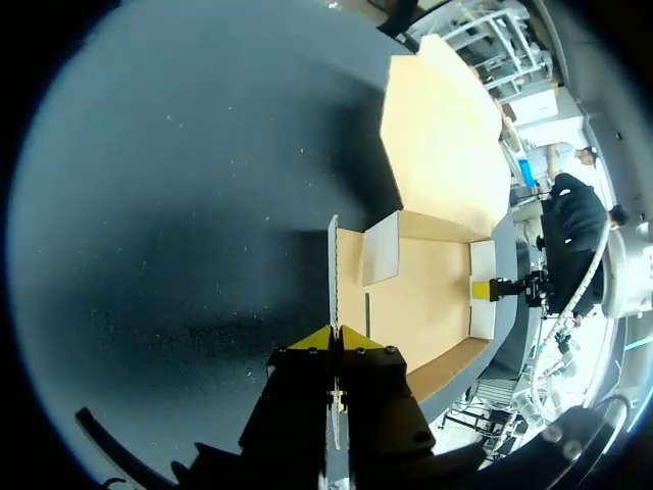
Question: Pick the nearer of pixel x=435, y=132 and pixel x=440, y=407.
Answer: pixel x=435, y=132

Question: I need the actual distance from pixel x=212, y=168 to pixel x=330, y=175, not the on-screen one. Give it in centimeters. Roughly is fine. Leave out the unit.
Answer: 9

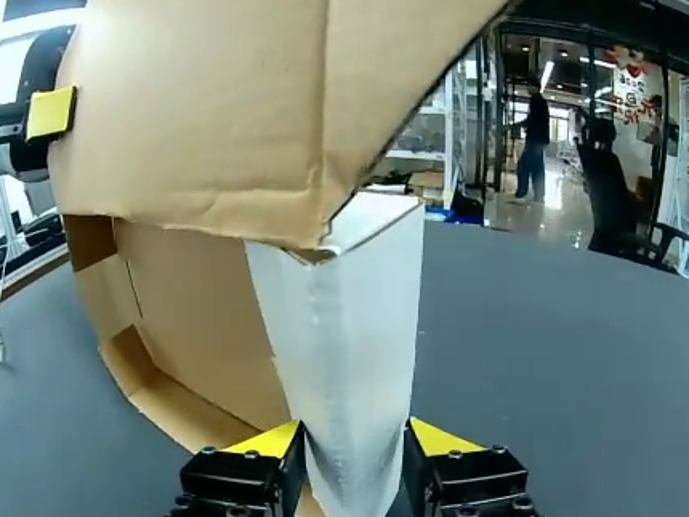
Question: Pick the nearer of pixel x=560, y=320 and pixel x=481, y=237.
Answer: pixel x=560, y=320

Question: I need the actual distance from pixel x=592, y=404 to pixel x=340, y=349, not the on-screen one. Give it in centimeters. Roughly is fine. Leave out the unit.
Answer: 20

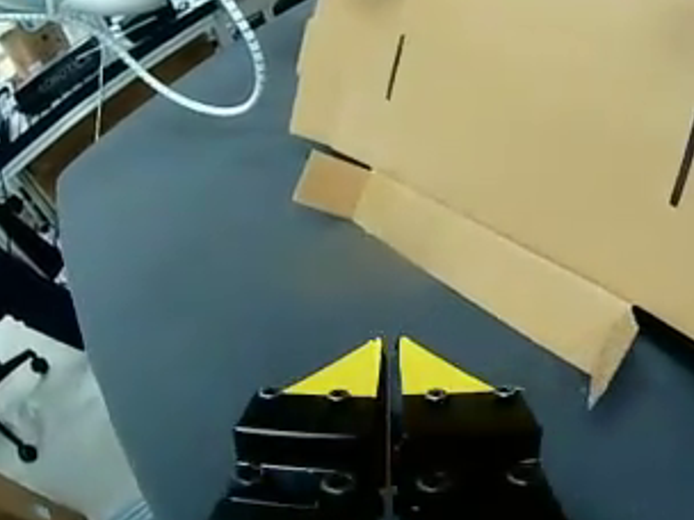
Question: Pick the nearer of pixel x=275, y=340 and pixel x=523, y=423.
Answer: pixel x=523, y=423

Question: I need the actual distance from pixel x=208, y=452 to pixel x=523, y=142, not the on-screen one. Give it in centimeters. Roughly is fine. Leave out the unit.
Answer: 23

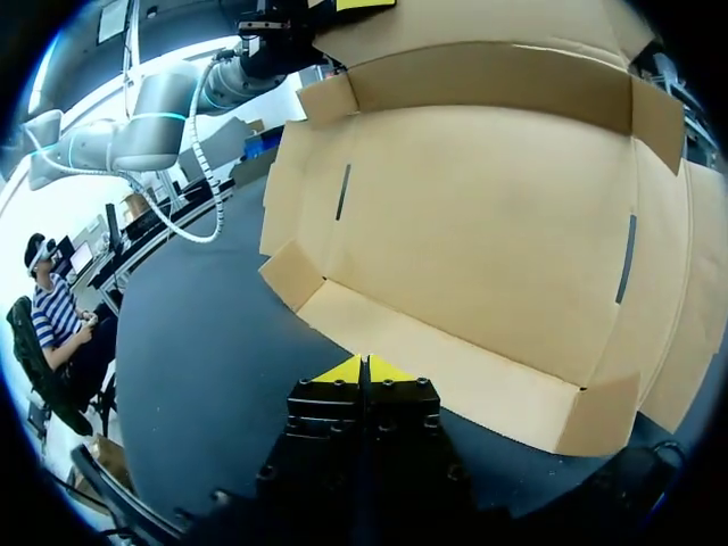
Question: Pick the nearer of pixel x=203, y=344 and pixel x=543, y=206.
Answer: pixel x=543, y=206

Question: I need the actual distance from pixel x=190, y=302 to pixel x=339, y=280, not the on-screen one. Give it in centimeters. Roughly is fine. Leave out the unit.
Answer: 17

